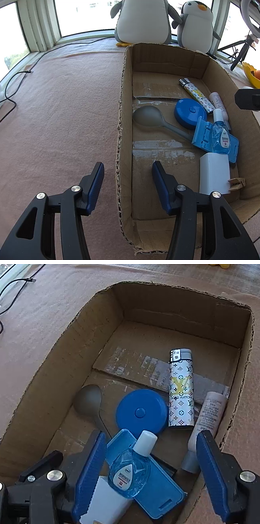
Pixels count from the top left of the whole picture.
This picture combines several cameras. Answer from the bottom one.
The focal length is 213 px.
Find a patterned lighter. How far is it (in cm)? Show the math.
Pixel: (180, 399)
Edge pixels: (169, 387), (193, 387)
Size in the image = 193 - 169 = 24 px
Real size ~ 2.2 cm
Depth = focal length * real size / size in the image = 213 * 2.2 / 24 = 19.5 cm
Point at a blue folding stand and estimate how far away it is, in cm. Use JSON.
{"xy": [160, 488], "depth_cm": 15.4}
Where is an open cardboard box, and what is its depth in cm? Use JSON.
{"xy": [40, 382], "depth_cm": 18.7}
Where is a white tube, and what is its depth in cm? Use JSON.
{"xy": [210, 416], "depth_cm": 17.1}
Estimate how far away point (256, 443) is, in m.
0.176
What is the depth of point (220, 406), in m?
0.174
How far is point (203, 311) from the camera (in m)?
0.204
